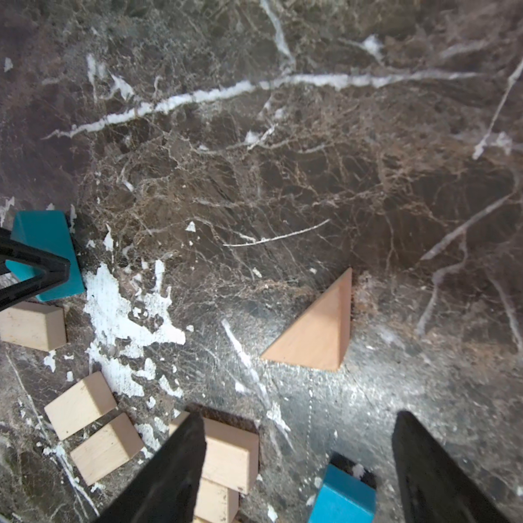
> What's the remaining forward stroke to the tan triangle at pixel x=310, y=344? (in millimetres)
43 millimeters.
> Does the teal rectangular block at pixel x=345, y=502 appear on the left or right relative to the tool tip?
From what I can see, right.
> L/R offset to the tan triangle at pixel x=310, y=344 from the tips? (in millimetres)
My estimate is 5 millimeters to the right.
> how much further does the gripper need to advance to be level with the teal rectangular block at pixel x=345, y=502
(in millimetres)
Close to 25 millimeters.
